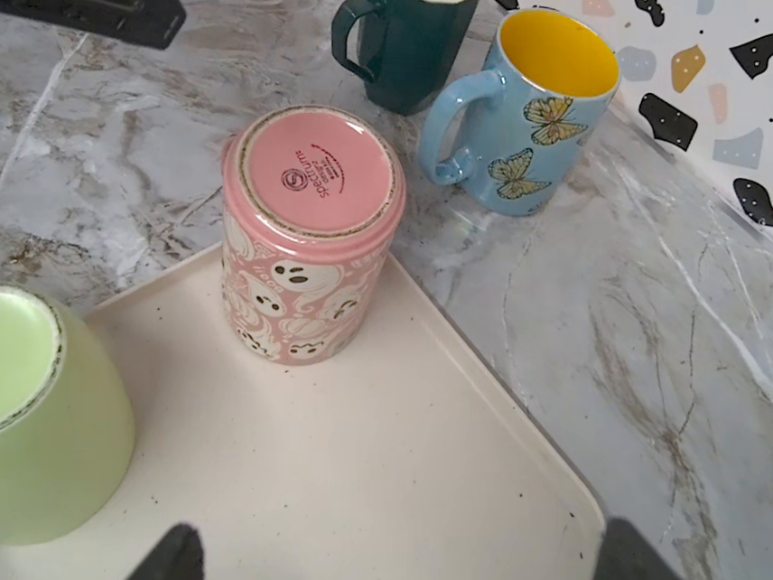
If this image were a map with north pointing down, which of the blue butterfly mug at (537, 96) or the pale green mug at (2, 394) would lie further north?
the pale green mug

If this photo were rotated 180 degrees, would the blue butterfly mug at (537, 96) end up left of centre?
yes

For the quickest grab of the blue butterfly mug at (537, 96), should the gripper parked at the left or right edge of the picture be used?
right

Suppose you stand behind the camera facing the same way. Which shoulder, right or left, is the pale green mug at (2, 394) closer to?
left

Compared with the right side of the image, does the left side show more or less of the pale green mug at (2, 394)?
more

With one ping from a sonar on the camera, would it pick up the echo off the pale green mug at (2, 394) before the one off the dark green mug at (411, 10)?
yes

